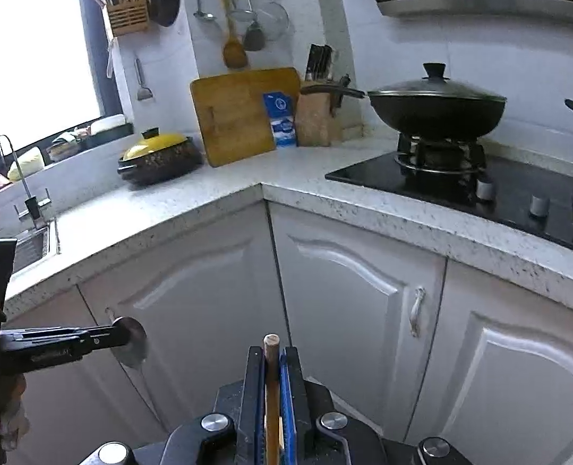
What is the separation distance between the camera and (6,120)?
0.821 metres

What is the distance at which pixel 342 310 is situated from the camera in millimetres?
714

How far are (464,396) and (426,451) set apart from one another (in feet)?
1.941

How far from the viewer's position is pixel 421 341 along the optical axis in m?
0.552

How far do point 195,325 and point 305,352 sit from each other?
14.52 inches

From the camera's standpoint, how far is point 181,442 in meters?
0.064

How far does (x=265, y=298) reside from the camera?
34.40 inches

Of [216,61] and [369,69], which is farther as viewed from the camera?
[369,69]

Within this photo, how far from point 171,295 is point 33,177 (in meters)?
0.674

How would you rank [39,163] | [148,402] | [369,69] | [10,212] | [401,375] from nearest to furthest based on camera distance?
[401,375]
[148,402]
[10,212]
[39,163]
[369,69]

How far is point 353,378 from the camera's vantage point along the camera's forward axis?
2.568 ft

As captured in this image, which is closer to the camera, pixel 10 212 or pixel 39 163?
pixel 10 212

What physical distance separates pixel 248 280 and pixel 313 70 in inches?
26.24

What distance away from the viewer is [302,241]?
74.1 cm

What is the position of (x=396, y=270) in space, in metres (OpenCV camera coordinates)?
(0.193, 0.062, 0.548)

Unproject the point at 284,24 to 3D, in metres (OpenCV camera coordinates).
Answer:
(0.006, -0.740, 0.992)

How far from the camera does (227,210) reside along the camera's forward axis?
27.46 inches

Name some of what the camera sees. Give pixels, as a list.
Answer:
- wooden chopstick (271,407)
